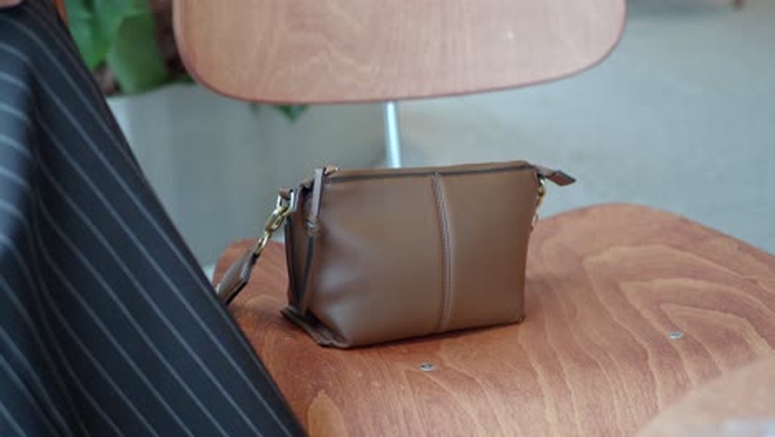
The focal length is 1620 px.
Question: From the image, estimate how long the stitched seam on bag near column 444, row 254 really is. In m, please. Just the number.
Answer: 0.12

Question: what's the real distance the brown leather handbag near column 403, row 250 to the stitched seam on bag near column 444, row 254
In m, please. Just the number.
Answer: 0.04

